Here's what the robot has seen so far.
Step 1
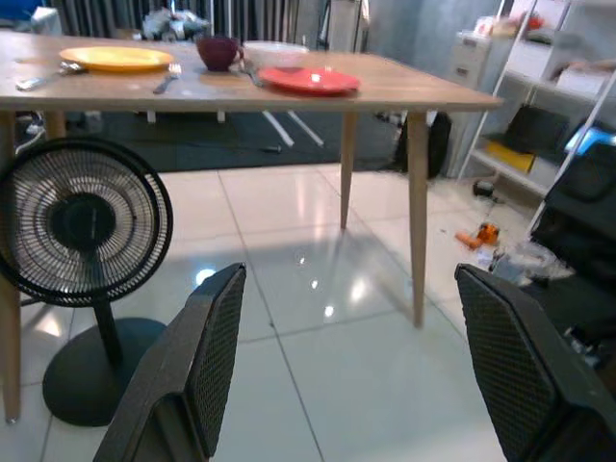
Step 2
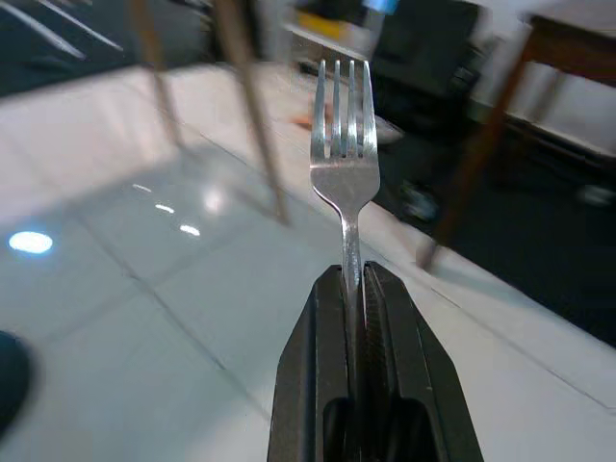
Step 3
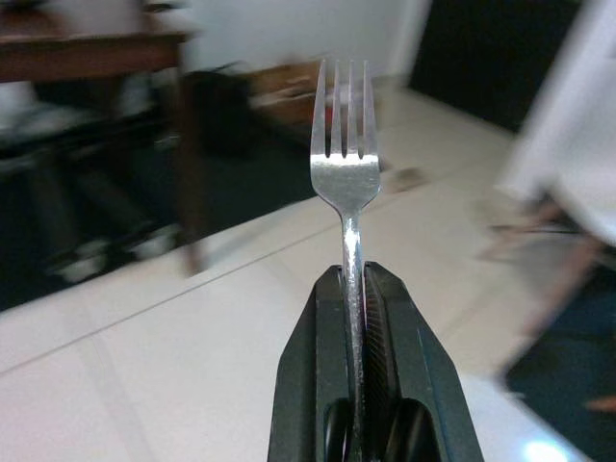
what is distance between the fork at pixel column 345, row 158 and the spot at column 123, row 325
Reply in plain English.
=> In the real scene, the fork at pixel column 345, row 158 and the spot at column 123, row 325 are separated by 39.5 inches, point to point.
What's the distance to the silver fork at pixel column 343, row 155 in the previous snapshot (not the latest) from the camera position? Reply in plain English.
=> The z-distance from the camera to the silver fork at pixel column 343, row 155 in the previous snapshot (not the latest) is 5.1 inches.
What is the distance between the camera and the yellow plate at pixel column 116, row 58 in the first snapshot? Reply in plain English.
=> In camera coordinates, the yellow plate at pixel column 116, row 58 in the first snapshot has a depth of 30.6 inches.
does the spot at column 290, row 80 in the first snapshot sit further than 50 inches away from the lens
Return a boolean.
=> False
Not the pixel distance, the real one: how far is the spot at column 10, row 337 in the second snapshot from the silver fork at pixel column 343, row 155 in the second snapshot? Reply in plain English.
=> As the crow flies, the spot at column 10, row 337 in the second snapshot to the silver fork at pixel column 343, row 155 in the second snapshot is 40.2 inches.
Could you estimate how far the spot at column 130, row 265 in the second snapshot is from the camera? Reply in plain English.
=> Along the camera's viewing axis, the spot at column 130, row 265 in the second snapshot is 40.0 inches out.
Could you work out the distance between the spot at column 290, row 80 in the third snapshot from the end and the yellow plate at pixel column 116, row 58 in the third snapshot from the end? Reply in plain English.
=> A straight line from the spot at column 290, row 80 in the third snapshot from the end to the yellow plate at pixel column 116, row 58 in the third snapshot from the end would be 13.9 inches long.
